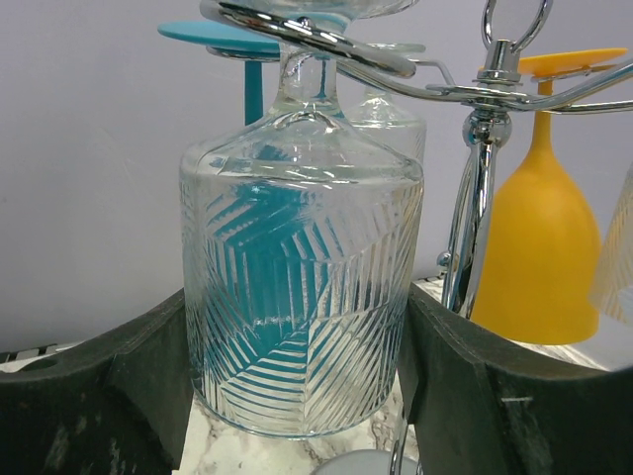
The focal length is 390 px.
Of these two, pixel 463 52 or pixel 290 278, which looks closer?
pixel 290 278

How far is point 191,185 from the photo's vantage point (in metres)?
0.096

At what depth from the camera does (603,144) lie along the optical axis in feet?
1.624

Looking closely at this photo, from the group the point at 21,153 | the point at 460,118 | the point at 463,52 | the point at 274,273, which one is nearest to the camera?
the point at 274,273

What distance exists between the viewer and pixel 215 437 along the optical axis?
0.364 meters

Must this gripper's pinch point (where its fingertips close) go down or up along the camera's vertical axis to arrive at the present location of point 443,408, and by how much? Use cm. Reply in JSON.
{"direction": "down", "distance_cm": 2.2}

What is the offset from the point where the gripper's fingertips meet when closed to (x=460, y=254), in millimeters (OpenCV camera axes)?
(65, -13, 15)

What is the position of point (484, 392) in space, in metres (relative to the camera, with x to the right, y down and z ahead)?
(0.030, 0.028, 0.071)

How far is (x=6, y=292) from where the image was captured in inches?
18.00

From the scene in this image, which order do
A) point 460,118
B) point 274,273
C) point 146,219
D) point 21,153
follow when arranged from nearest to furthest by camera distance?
point 274,273 → point 21,153 → point 146,219 → point 460,118

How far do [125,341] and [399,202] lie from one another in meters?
0.075

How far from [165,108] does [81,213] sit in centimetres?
16.1

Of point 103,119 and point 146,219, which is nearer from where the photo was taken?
point 103,119

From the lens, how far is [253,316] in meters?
0.096

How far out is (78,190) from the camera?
1.470 feet

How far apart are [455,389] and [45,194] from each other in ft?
1.627

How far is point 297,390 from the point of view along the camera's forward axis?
0.332ft

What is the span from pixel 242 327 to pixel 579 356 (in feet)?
1.928

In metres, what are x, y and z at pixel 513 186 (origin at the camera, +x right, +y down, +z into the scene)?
(0.122, -0.034, 0.241)

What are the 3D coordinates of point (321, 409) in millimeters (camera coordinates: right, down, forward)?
(1, 46, 105)

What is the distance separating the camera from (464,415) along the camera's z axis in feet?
0.268

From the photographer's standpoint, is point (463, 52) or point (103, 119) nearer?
point (103, 119)

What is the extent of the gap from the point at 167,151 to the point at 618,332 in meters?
0.623

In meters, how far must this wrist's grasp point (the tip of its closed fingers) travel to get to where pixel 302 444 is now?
0.277

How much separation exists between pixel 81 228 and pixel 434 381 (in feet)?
1.593

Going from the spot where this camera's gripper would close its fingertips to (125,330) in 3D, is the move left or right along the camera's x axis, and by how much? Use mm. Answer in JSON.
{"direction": "left", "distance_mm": 44}

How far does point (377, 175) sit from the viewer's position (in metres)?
0.094
